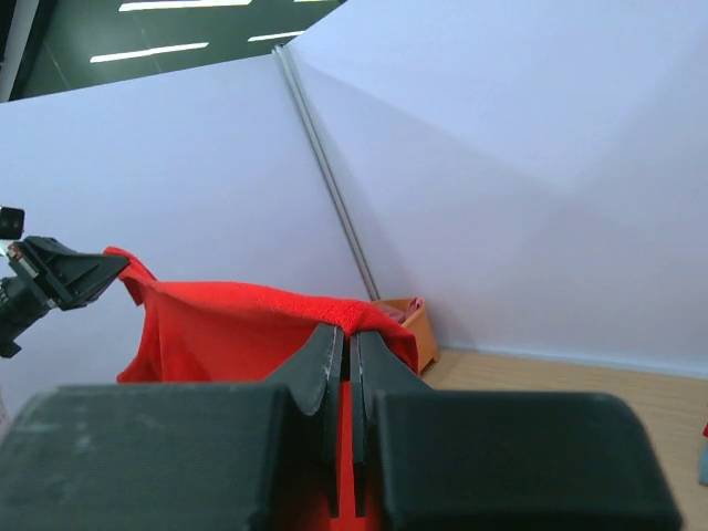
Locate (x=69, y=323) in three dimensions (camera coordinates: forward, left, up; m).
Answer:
(0.830, 0.555, -0.113)

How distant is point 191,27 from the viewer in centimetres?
311.5

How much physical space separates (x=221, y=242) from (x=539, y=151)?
73.9 centimetres

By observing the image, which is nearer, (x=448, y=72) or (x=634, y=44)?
(x=634, y=44)

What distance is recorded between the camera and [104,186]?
88.6 cm

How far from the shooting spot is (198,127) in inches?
40.24

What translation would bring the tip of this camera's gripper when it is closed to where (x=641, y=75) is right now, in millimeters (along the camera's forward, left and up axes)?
(550, -469, 327)

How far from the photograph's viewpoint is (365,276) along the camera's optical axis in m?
1.36

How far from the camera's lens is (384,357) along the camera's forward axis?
0.317ft

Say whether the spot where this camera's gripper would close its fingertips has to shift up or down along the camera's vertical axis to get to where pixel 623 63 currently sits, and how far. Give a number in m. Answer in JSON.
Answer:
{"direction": "up", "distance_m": 0.351}

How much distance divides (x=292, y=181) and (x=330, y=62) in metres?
0.32

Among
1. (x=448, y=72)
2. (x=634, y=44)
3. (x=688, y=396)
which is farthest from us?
(x=448, y=72)

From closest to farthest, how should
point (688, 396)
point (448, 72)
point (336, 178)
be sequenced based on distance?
point (688, 396)
point (448, 72)
point (336, 178)

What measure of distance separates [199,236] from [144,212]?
0.429ft

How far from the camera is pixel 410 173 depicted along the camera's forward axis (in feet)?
3.58

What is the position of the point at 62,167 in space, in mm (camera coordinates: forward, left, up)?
(838, 573, 190)

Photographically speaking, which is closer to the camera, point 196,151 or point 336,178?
point 196,151

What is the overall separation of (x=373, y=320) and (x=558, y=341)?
102.5 centimetres

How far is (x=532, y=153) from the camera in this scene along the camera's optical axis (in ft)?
2.86

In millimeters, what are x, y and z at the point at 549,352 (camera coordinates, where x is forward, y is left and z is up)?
(1042, -468, -211)

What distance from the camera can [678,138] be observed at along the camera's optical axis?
0.70 metres

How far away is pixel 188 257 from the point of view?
996 mm

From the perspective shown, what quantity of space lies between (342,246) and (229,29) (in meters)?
2.48

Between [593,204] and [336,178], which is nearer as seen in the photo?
[593,204]

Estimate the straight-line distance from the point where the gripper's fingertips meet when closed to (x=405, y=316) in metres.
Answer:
1.03

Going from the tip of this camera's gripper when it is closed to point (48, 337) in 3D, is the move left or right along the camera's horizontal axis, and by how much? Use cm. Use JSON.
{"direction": "left", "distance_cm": 57.6}

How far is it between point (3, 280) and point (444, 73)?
850 millimetres
